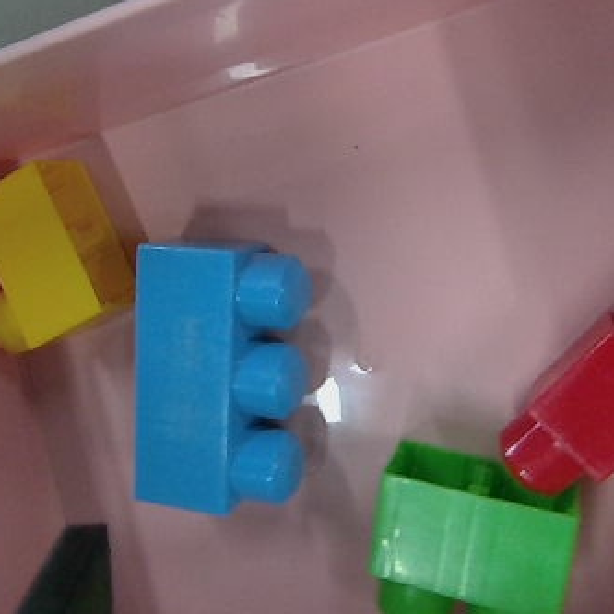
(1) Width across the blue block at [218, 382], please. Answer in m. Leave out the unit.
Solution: 0.061
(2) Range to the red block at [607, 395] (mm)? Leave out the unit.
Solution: 260
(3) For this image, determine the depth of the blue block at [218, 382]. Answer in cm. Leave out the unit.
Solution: 29.9
